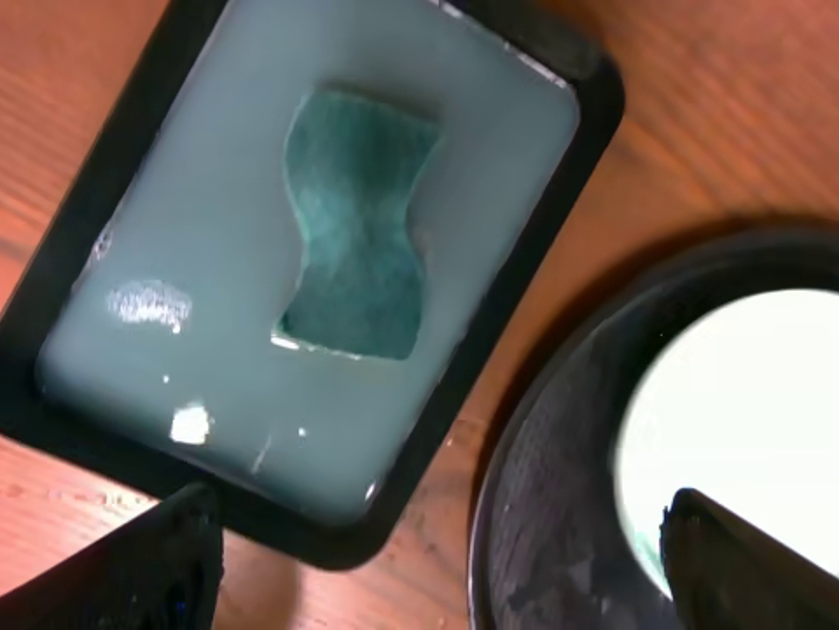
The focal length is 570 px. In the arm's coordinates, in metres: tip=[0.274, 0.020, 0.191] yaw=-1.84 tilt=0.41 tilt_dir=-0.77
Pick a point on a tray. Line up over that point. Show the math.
Tray: pixel (553, 473)
Where the gripper would land: (363, 347)
Offset right in the picture ≈ 0.103 m
Offset up in the picture ≈ -0.073 m
Picture right, in the arm's axes = (cos(yaw), sin(yaw)) = (cos(-1.84), sin(-1.84)) = (-0.266, -0.964)
Picture up, in the arm's axes = (-sin(yaw), cos(yaw)) = (0.964, -0.266)
Move = offset right × picture right + offset up × picture up = 0.103 × (-0.266, -0.964) + (-0.073) × (0.964, -0.266) = (-0.098, -0.080) m
New position = tip + move = (0.274, 0.020) + (-0.098, -0.080) = (0.176, -0.060) m
Length of the move = √((-0.098)² + (-0.080)²) = 0.127 m
Lined up before moving (within 0.02 m)? 0.127 ≥ 0.02, so no
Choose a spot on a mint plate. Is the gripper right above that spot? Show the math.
Mint plate: pixel (771, 436)
Where the gripper would land: (363, 347)
Offset right in the picture ≈ 0.231 m
Offset up in the picture ≈ -0.057 m
Picture right, in the arm's axes = (cos(yaw), sin(yaw)) = (cos(-1.84), sin(-1.84)) = (-0.266, -0.964)
Picture up, in the arm's axes = (-sin(yaw), cos(yaw)) = (0.964, -0.266)
Move = offset right × picture right + offset up × picture up = 0.231 × (-0.266, -0.964) + (-0.057) × (0.964, -0.266) = (-0.116, -0.208) m
New position = tip + move = (0.274, 0.020) + (-0.116, -0.208) = (0.158, -0.188) m
Length of the move = √((-0.116)² + (-0.208)²) = 0.238 m
Lined up (within 0.02 m)? 0.238 ≥ 0.02, so no
